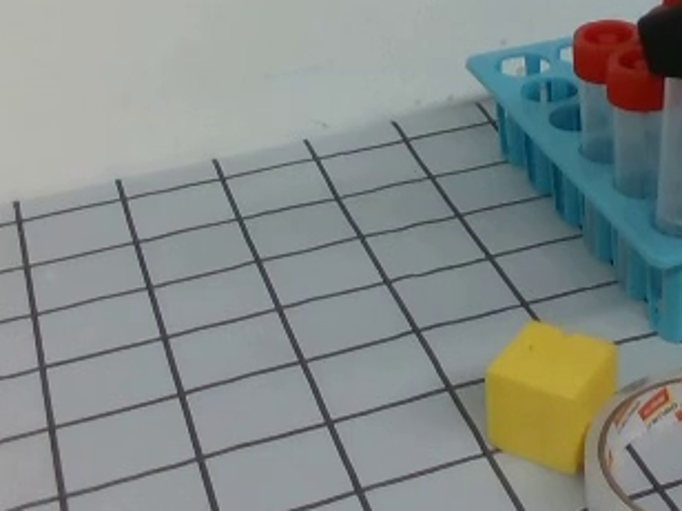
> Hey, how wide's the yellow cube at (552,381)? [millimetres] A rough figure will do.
40
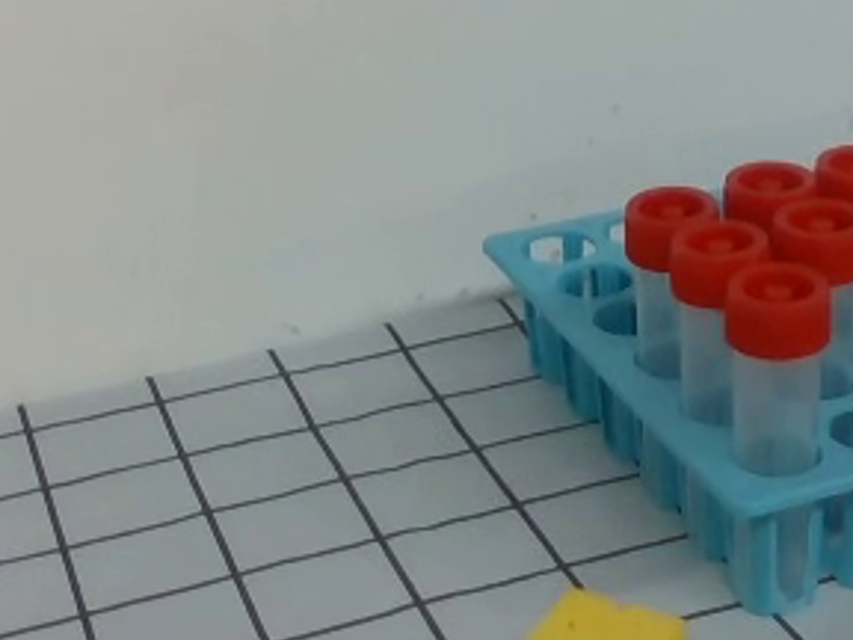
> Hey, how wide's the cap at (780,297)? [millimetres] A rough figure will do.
28
